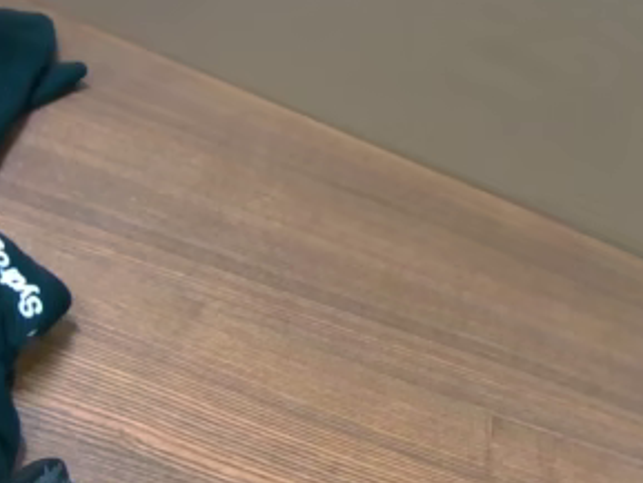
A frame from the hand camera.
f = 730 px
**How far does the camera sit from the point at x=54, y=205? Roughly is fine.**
41 centimeters

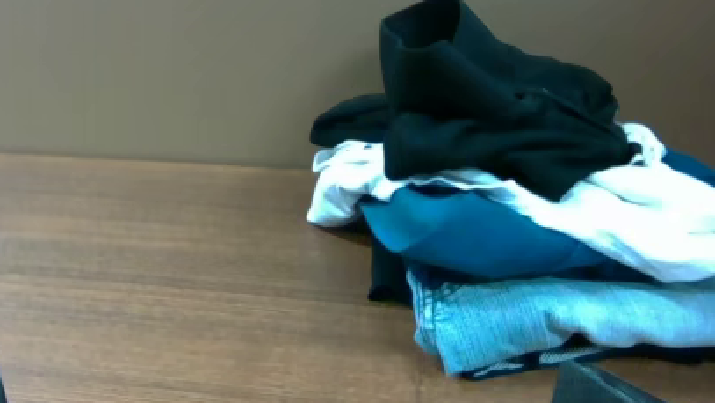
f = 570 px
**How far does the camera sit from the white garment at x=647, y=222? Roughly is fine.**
36 centimeters

